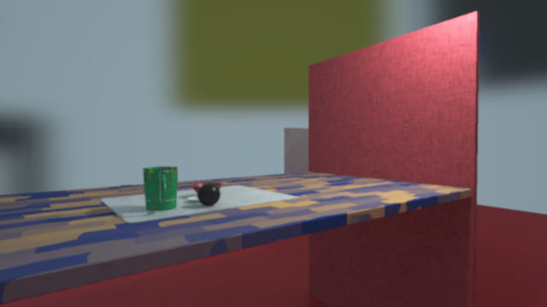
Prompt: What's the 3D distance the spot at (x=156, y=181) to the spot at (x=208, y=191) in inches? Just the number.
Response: 4.7

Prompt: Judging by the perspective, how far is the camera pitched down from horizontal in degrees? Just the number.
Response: 2

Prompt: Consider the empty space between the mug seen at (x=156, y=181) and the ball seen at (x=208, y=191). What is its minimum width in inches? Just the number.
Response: 1.9

